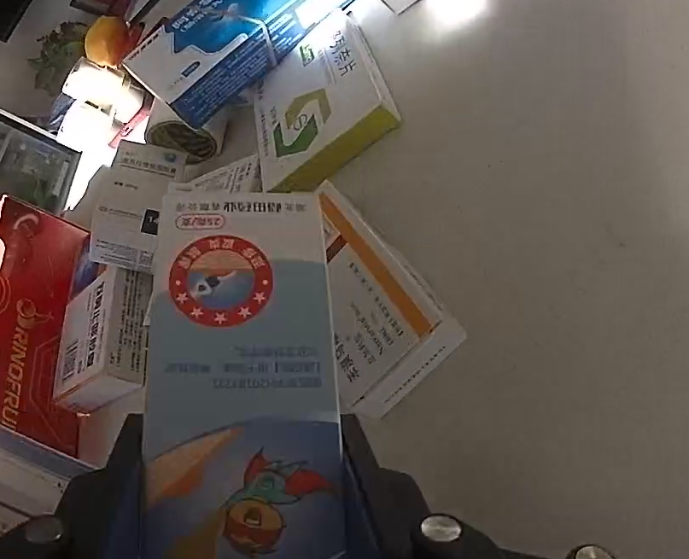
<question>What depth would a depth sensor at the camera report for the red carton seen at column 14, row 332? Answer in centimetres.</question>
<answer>30.4</answer>
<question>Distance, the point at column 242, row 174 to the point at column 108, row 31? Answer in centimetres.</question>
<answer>48.0</answer>
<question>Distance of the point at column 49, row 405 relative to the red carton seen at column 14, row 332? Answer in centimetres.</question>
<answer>5.7</answer>
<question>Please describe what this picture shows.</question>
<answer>The picture shows a gripper with a pale blue and white carton between its dark jaws, above a light-coloured surface on which several medicine-style boxes, a red box and other items are piled toward the left.</answer>
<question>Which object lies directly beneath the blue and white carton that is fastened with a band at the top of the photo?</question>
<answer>A white and green carton</answer>
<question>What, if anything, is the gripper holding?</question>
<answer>The gripper is holding a pale blue and white carton with a cartoon character printed on it.</answer>
